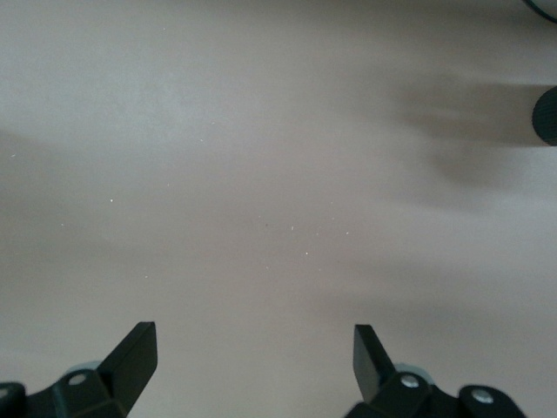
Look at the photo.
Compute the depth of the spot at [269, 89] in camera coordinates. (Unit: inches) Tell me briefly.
Somewhere near 21.8 inches.
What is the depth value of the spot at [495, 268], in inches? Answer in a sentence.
The depth is 22.5 inches.
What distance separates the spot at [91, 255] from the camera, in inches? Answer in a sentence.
The camera is 23.7 inches from the spot at [91, 255].
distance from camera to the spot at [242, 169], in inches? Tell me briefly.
Depth: 22.5 inches.
